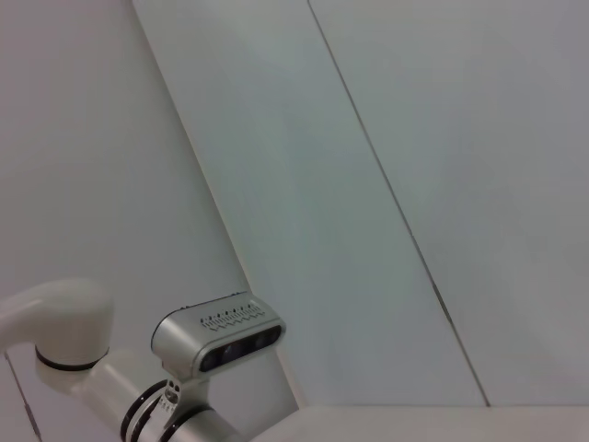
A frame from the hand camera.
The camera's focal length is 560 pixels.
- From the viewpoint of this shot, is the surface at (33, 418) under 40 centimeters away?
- no
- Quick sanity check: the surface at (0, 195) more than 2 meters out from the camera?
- no
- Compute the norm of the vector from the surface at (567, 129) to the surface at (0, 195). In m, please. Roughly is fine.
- 0.75 meters
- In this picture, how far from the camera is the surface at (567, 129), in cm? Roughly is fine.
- 53 centimeters
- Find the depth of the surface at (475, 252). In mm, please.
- 643 millimeters
